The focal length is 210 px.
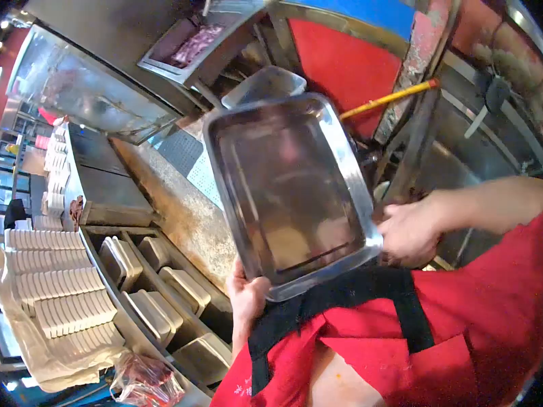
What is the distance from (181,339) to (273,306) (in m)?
0.85

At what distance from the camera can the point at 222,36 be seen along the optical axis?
26.06 inches

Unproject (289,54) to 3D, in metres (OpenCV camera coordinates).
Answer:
(0.091, -0.736, 0.840)

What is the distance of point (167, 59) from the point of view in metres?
0.91

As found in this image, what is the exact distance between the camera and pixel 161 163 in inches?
65.53

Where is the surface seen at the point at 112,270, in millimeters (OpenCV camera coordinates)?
(-820, 352, 807)

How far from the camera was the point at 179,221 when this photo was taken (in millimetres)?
1508

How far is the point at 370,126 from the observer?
0.97 m

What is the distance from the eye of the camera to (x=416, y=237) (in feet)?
0.68

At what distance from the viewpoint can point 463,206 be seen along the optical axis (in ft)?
0.63

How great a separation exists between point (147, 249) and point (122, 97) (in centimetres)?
107.2

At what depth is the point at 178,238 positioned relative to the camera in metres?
1.49

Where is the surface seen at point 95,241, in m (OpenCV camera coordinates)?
(-0.980, 0.219, 0.845)

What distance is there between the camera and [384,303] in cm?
17.4
